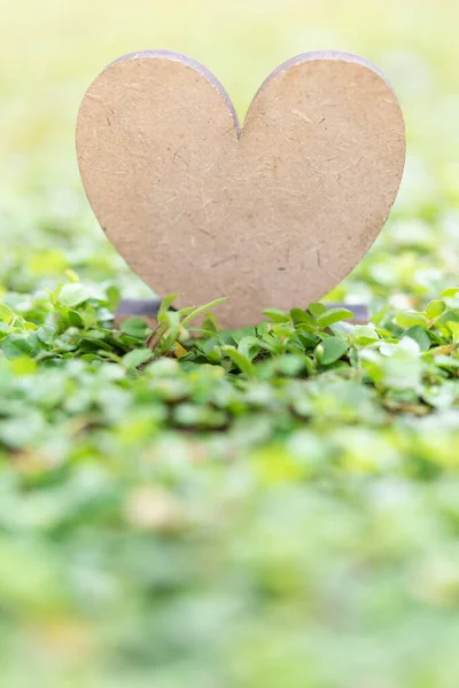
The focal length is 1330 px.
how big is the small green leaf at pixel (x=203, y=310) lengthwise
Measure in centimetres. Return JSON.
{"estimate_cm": 1.6}
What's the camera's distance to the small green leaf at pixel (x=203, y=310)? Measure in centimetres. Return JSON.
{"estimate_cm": 42.5}
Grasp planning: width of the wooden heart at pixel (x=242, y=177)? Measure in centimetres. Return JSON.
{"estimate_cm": 10.3}
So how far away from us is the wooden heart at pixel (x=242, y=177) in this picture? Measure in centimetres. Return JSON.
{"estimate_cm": 43.2}
